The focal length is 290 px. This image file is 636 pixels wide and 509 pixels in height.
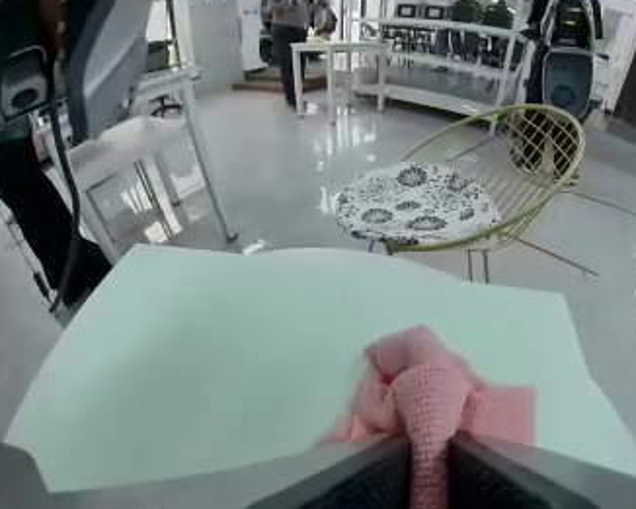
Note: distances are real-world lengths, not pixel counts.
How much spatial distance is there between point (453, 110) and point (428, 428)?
3385mm

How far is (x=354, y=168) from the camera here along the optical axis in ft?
6.69

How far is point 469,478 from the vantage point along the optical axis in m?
0.07

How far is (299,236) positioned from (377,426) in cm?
140.0

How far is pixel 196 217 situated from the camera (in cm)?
177.2

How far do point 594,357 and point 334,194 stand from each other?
1576 millimetres

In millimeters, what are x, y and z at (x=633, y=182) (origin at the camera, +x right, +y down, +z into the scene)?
(2795, -813, 1688)

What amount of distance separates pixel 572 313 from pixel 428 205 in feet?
2.79

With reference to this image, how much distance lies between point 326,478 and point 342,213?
0.69m

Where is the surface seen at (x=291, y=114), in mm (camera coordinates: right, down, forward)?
(-354, -1556, 3332)

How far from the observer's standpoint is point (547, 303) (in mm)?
150

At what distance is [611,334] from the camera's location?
759 mm

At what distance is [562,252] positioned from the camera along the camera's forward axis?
1162mm

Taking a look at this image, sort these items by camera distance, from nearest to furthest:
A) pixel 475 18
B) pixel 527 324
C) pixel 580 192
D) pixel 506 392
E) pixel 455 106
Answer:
pixel 506 392 < pixel 527 324 < pixel 580 192 < pixel 475 18 < pixel 455 106

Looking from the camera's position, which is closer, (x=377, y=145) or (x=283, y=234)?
(x=283, y=234)

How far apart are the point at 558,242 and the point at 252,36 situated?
6.14 metres

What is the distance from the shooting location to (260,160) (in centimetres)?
232.3

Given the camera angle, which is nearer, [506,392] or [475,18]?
[506,392]

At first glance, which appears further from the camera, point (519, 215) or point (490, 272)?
point (490, 272)

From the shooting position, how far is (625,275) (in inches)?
37.55

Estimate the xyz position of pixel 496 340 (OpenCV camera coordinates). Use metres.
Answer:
(0.102, 0.050, 0.145)

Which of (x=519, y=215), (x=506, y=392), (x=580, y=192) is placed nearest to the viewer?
(x=506, y=392)

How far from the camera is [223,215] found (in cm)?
145.0
